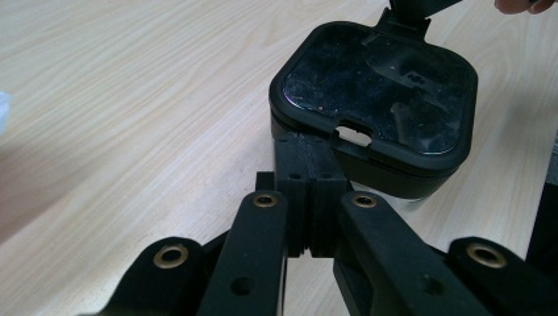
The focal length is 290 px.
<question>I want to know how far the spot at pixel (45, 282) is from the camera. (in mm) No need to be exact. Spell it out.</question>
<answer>one hundred fifty-one millimetres</answer>
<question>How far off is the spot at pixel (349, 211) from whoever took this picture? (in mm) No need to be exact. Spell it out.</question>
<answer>seventy-two millimetres</answer>
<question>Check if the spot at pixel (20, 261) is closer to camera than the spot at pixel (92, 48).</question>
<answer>yes</answer>
